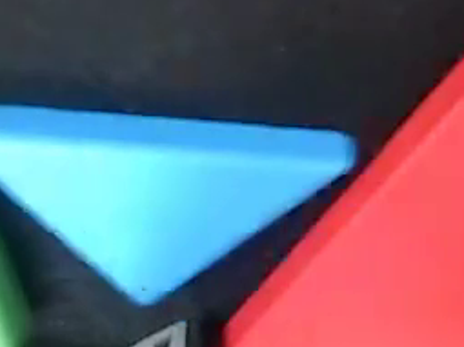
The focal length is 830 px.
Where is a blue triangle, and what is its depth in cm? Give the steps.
Position in the image: (150, 188)
Edges: (137, 304), (151, 117)
Size in pixels = sqrt((151 - 137)^2 + (304 - 117)^2) = 188 px
True size ≈ 2.7 cm
Distance from the camera = focal length * true size / size in pixels = 830 * 2.7 / 188 = 11.9 cm
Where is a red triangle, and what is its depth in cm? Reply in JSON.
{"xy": [441, 287], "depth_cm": 11.7}
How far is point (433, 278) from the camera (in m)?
0.116
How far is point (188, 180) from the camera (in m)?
0.109
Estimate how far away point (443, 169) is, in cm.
10.7
